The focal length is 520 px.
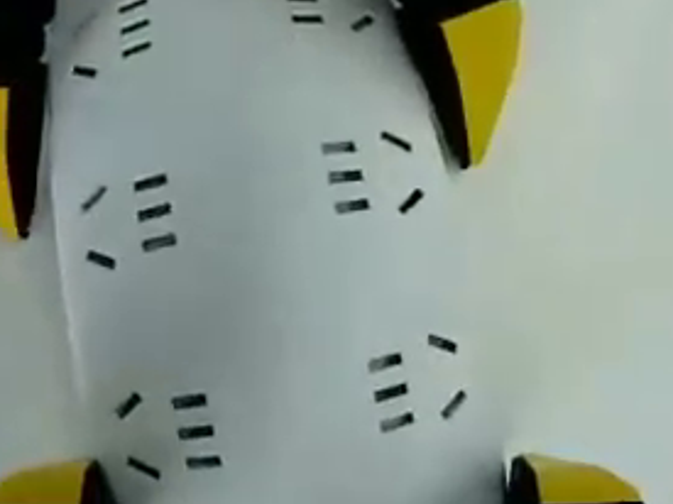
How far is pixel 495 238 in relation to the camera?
13.7 cm

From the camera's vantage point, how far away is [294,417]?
9.7cm

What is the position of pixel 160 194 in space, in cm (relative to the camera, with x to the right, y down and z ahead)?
(-3.6, -1.2, 10.1)

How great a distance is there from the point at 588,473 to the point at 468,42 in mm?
96

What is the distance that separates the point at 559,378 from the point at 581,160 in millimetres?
65

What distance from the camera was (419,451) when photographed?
10.2cm

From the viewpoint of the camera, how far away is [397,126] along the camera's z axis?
0.372 feet

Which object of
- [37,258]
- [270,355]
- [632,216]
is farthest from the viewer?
[632,216]

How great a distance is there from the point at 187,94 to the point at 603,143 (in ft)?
0.408

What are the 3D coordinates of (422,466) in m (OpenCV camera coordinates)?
(0.018, 0.045, 0.101)

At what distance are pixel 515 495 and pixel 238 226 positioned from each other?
0.079 metres

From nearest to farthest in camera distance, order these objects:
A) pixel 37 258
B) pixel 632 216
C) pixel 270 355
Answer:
pixel 270 355 < pixel 37 258 < pixel 632 216

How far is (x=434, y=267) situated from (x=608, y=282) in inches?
2.69

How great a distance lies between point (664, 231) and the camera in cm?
14.6

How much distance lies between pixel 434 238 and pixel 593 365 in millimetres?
70

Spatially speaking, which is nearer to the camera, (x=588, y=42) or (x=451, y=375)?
(x=451, y=375)

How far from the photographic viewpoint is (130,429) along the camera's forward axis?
9.7cm

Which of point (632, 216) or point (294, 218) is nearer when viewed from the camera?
point (294, 218)

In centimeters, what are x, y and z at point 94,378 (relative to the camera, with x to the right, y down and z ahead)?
(-5.1, 2.7, 9.9)

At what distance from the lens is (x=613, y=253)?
0.142m

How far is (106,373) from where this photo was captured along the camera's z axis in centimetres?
9.8

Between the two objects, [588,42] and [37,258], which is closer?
[37,258]

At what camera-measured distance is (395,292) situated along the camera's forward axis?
0.346 ft
